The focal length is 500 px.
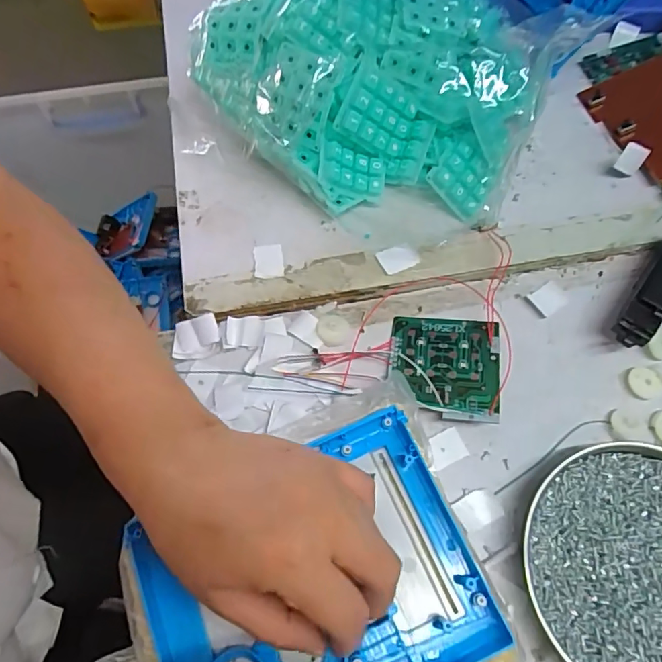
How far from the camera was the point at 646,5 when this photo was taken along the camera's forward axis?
46.1cm

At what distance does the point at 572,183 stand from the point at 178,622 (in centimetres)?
40.5

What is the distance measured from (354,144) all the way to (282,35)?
0.087 meters

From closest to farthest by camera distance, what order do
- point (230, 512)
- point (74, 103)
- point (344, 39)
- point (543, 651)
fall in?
point (230, 512) → point (543, 651) → point (344, 39) → point (74, 103)

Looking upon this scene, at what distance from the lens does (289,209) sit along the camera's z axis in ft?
1.273

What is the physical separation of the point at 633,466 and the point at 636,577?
0.062m

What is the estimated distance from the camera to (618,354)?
35.1 cm

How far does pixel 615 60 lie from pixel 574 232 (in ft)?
0.635

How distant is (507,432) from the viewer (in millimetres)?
331

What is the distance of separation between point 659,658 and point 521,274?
245 mm

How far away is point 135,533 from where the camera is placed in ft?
0.875

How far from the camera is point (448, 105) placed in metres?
0.369

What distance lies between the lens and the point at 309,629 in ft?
0.765

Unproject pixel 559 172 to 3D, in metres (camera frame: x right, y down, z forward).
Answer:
(0.184, -0.128, 0.403)

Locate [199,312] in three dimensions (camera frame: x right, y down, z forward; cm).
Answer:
(-9.2, -1.3, 35.1)

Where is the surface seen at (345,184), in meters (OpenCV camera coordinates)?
(0.011, -0.107, 0.368)

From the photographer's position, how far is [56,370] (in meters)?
0.256

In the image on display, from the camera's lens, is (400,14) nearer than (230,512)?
No

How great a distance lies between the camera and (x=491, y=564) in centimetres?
29.8

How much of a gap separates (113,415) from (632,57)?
0.513 meters

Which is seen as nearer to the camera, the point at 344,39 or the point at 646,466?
the point at 646,466

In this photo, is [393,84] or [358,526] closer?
[358,526]

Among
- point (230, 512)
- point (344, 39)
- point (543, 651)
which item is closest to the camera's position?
point (230, 512)
